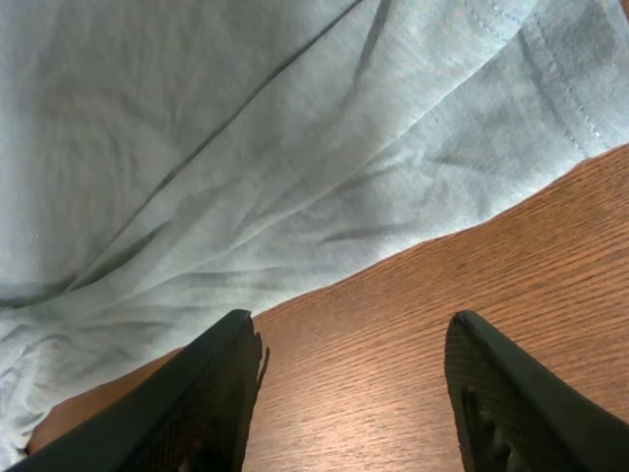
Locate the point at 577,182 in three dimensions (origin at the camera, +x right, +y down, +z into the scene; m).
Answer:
(0.088, -0.018, 0.134)

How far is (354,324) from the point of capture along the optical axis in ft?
0.652

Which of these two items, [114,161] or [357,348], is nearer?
[357,348]

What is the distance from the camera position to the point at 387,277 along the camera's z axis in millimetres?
182

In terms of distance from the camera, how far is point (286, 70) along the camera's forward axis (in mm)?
174

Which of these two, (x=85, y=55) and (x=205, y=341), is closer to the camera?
(x=205, y=341)

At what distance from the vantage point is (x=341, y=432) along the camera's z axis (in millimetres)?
225

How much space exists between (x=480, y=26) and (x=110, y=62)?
0.598 feet

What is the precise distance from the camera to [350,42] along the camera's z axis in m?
0.157

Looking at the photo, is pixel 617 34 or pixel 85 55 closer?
pixel 617 34

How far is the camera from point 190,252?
0.236 meters

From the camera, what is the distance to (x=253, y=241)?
0.213 m

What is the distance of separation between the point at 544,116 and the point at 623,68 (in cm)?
2.4

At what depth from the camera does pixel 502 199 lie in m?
0.145

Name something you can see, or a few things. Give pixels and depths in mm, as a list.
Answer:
- t-shirt [264, 131]: 189 mm

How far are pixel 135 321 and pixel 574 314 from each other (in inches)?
9.89

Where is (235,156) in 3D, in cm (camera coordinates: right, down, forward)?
(-3.6, -3.7, 20.2)

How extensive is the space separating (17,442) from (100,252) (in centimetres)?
29.3
